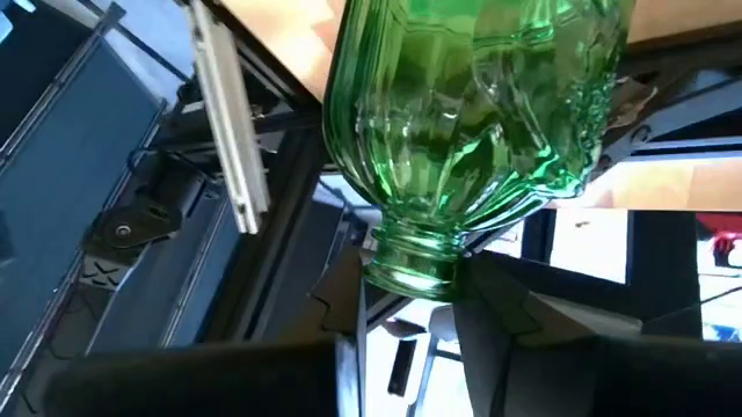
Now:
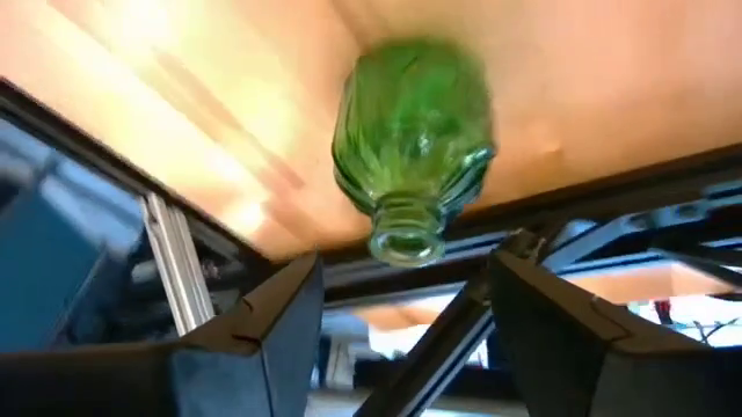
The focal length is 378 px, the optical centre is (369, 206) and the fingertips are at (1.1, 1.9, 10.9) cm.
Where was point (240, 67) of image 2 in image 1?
out of view
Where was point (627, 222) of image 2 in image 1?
out of view
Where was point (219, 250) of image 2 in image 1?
[267, 85]
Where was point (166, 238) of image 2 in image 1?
[212, 58]
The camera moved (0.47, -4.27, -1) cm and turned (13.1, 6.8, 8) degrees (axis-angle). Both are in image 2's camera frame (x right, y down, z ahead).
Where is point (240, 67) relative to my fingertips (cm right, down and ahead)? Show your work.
In image 1: out of view, so can't triangulate
Depth ≈ 18.1 cm
Right of the camera = (x - centre x) × depth / focal length = (240 - 369) × 18.1 / 378 = -6.2 cm
Down from the camera = (y - centre y) × depth / focal length = (67 - 206) × 18.1 / 378 = -6.7 cm
From the fingertips = (right, down, depth) - fingertips = (-6.2, -6.7, 18.1) - (1.1, 1.9, 10.9) = (-7.3, -8.6, 7.2) cm
Between the fingers? no
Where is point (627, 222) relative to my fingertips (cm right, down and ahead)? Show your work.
In image 1: out of view, so can't triangulate
Depth ≈ 20.0 cm
Right of the camera ≈ 13.9 cm
Down from the camera ≈ 0.9 cm
From the fingertips = (right, down, depth) - fingertips = (13.9, 0.9, 20.0) - (1.1, 1.9, 10.9) = (12.8, -1.0, 9.1) cm
Between the fingers? no
